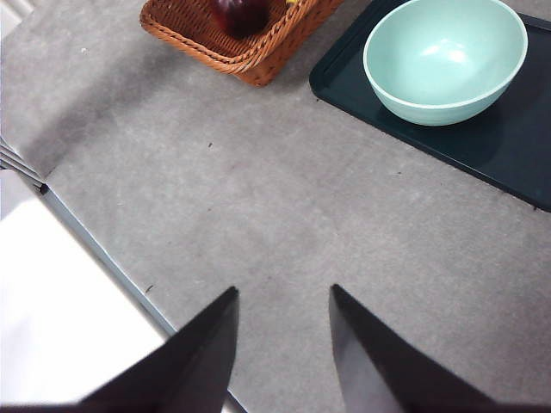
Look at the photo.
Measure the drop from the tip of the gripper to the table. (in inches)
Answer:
approximately 7.4 inches
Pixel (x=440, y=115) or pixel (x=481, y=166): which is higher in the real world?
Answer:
pixel (x=440, y=115)
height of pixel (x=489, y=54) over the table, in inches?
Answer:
approximately 1.0 inches
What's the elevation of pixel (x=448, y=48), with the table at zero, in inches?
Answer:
approximately 0.6 inches
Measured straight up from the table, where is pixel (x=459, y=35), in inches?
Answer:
approximately 1.0 inches
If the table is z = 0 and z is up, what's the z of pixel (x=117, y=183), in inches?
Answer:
approximately 0.0 inches
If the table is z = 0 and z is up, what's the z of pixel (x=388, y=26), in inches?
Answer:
approximately 2.0 inches
